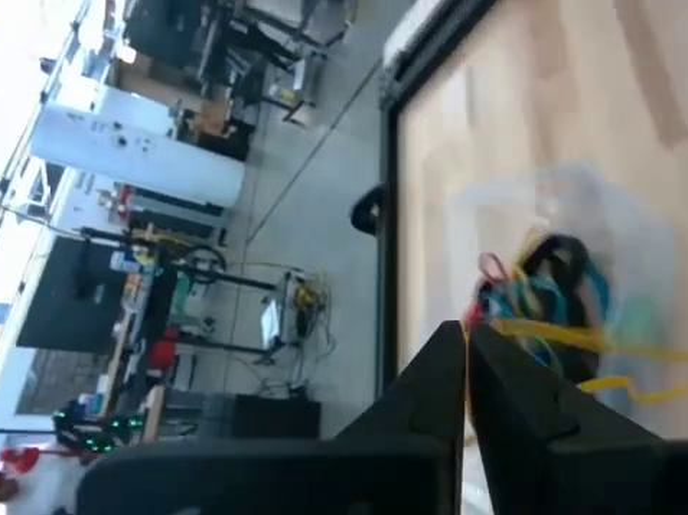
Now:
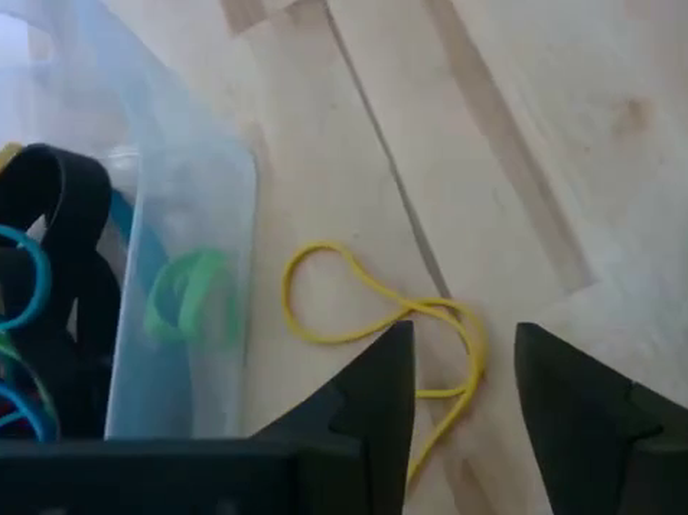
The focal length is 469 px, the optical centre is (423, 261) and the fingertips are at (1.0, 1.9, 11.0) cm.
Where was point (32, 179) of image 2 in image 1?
[550, 252]
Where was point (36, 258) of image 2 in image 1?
[557, 294]
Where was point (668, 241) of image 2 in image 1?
out of view
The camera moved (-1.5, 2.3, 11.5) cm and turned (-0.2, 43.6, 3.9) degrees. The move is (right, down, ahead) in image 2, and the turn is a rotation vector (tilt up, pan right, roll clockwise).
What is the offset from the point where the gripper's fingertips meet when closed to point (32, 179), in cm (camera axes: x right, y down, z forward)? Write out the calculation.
Match in image 1: (550, 252)
Lens distortion: small
Without the rotation = (550, 252) rotated by (0.2, -43.6, -3.9) degrees = (168, 253)
Parallax in x = 168 - 32 = 136 px
Pixels from centre = 168 - 423 = -255 px
Depth = (focal length * move right - pixels from centre * move ahead) / parallax = (469 * (-1.5) - (-255) * 11.5) / 136 = (-703.5 - (-2932.5)) / 136 = 2229 / 136 = 16.4 cm
Right of the camera ~ -13.9 cm
Down from the camera ~ -2.9 cm
Offset = (right, down, depth) - fingertips = (-13.9, -2.9, 16.4) - (1.0, 1.9, 11.0) = (-14.9, -4.8, 5.4) cm
Is that point where the fingertips would close? no
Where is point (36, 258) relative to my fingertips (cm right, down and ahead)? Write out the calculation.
Match in image 1: (557, 294)
Lens distortion: small
Without the rotation = (557, 294) rotated by (0.2, -43.6, -3.9) degrees = (180, 298)
Parallax in x = 180 - 36 = 144 px
Pixels from centre = 180 - 423 = -243 px
Depth = (focal length * move right - pixels from centre * move ahead) / parallax = (469 * (-1.5) - (-243) * 11.5) / 144 = (-703.5 - (-2794.5)) / 144 = 2091 / 144 = 14.5 cm
Right of the camera ~ -12.2 cm
Down from the camera ~ -0.1 cm
Offset = (right, down, depth) - fingertips = (-12.2, -0.1, 14.5) - (1.0, 1.9, 11.0) = (-13.2, -2.0, 3.5) cm
Is that point where the fingertips would close? no
